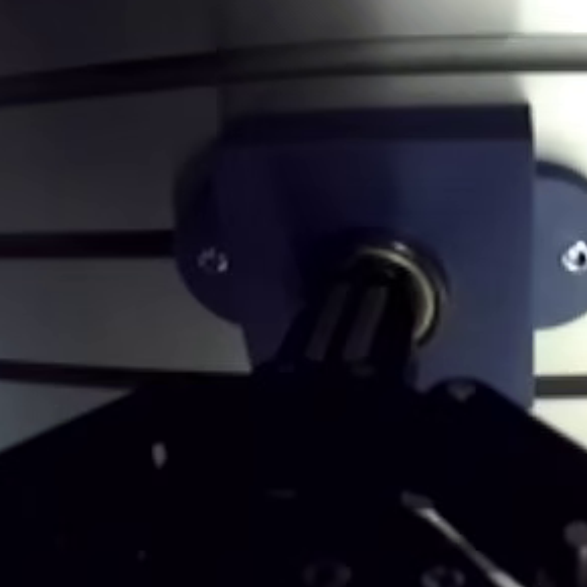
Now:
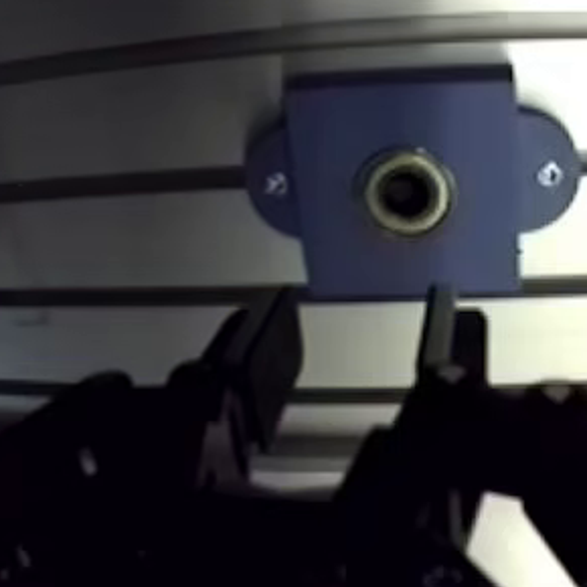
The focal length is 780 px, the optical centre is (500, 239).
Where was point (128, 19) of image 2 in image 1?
[18, 42]
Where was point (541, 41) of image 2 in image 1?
[560, 75]
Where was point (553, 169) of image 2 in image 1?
[582, 250]
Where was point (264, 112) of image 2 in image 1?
[197, 162]
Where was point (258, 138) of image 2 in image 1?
[193, 198]
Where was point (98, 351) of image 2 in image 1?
[24, 428]
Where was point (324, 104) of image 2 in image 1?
[256, 168]
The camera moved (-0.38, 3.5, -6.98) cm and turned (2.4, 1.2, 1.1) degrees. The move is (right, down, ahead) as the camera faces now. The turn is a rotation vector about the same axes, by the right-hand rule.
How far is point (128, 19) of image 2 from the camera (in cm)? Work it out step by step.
In image 1: (18, 42)
Lens distortion: too large to triangulate
Estimated depth ≈ 24.8 cm
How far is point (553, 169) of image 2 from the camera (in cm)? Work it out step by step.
In image 1: (582, 250)
Lens distortion: small
With the camera's turn undone = (582, 250) rotated by (-2.4, -1.2, -1.1) degrees = (566, 281)
Disparity in y = 281 - 169 = 112 px
Pixels from centre = 281 - 239 = 42 px
Depth = (focal length * move down - pixels from centre * move ahead) / disparity = (780 * 3.5 - 42 * (-6.98)) / 112 = (2730 - (-293.16)) / 112 = 3023.16 / 112 = 27.0 cm
